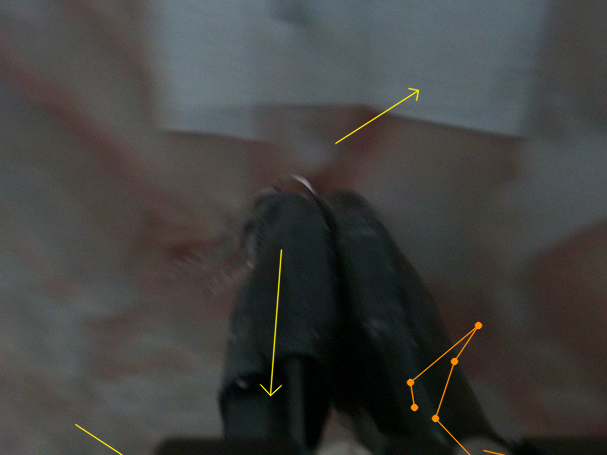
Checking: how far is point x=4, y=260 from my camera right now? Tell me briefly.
Depth: 9.5 inches.

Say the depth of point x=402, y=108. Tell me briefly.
3.9 inches or so.

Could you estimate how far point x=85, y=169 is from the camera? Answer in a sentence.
I'd estimate 6.4 inches.

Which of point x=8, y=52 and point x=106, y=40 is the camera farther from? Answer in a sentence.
Point x=8, y=52 is deeper.

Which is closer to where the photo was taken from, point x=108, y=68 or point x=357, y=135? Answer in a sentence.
Point x=357, y=135 is closer to the camera.

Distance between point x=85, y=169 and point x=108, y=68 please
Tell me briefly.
~2.0 inches

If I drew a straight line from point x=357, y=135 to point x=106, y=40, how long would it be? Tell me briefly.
Straight line: 3.5 inches.

